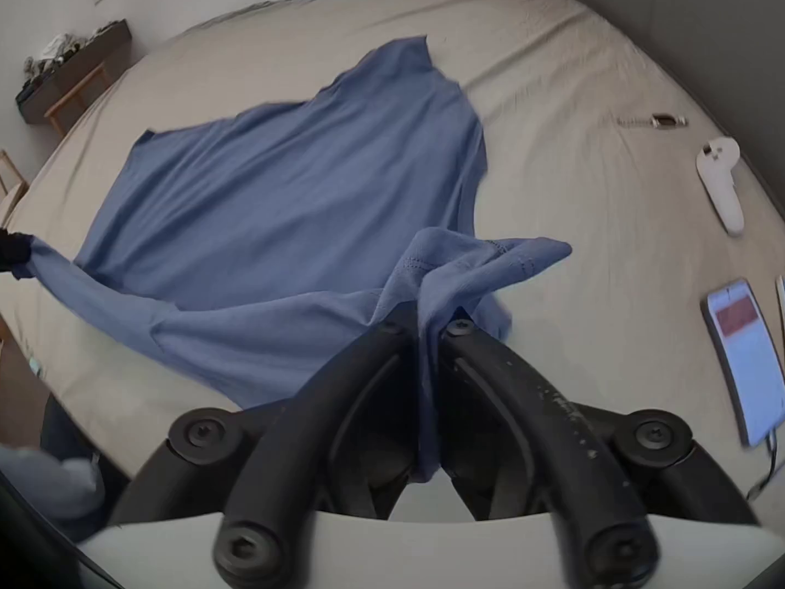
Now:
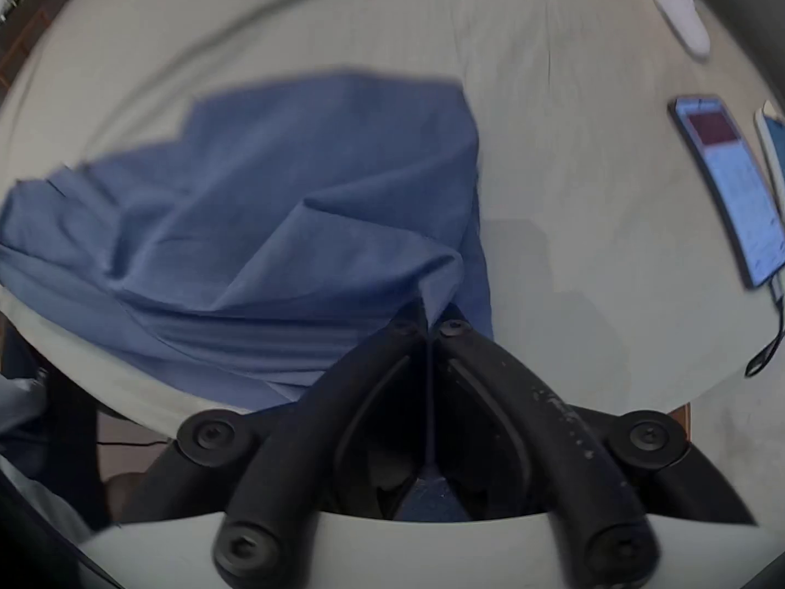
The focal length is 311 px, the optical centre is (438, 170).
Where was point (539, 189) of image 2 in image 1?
[593, 396]
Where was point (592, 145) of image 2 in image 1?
[636, 355]
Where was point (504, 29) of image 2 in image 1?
[572, 244]
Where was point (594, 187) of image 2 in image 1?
[634, 388]
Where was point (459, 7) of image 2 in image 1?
[533, 216]
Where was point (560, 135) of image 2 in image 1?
[613, 350]
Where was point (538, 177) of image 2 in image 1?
[593, 387]
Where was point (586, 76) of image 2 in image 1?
[637, 287]
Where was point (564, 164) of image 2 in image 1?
[613, 374]
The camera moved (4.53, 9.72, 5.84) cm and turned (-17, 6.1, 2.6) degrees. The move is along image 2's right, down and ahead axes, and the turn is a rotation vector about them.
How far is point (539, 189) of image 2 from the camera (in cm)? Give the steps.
In image 1: (593, 396)
Lens distortion: too large to triangulate
Depth ≈ 17.7 cm
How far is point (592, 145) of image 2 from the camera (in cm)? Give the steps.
In image 1: (636, 355)
Lens distortion: too large to triangulate
Depth ≈ 19.0 cm
